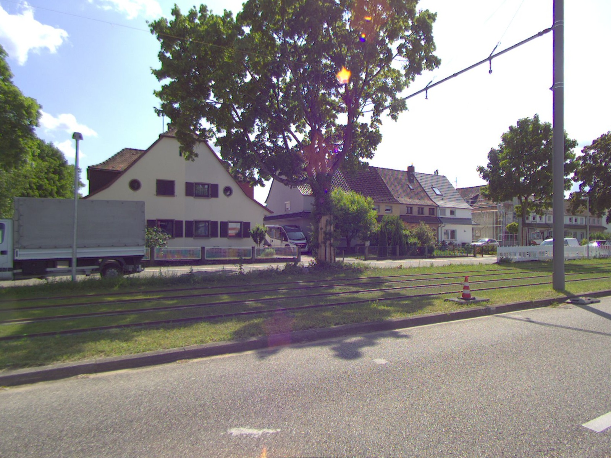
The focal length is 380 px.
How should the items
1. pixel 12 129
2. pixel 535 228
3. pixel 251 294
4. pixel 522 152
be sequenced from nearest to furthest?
1. pixel 251 294
2. pixel 12 129
3. pixel 522 152
4. pixel 535 228

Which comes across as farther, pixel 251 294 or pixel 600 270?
pixel 600 270

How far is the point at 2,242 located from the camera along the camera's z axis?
11.8 metres

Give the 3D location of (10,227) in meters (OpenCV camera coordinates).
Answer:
(-9.25, -0.05, 12.01)

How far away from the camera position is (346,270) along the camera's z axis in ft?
52.5

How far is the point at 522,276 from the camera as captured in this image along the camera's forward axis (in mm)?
14655

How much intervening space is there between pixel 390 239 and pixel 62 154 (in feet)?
115

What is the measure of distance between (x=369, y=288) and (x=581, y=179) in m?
35.8

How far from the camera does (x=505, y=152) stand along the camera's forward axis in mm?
27239

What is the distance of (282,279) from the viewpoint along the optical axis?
517 inches

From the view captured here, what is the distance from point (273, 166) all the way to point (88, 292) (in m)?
9.23

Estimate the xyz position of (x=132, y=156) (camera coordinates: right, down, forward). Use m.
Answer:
(-11.82, -4.76, 26.11)

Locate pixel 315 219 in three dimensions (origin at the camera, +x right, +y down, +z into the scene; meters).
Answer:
(0.49, -0.43, 18.15)

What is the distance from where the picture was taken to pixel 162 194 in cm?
2722

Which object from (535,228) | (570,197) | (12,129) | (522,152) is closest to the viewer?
(12,129)

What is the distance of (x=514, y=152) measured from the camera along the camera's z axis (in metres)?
25.1

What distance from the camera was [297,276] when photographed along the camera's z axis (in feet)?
45.8

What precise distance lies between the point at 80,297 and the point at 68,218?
4226 millimetres

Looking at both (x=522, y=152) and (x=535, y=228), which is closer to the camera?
(x=522, y=152)

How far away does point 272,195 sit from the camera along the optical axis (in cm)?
4372

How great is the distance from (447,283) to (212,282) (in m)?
7.72

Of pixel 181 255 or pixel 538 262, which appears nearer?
pixel 538 262

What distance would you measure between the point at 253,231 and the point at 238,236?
1.81 meters
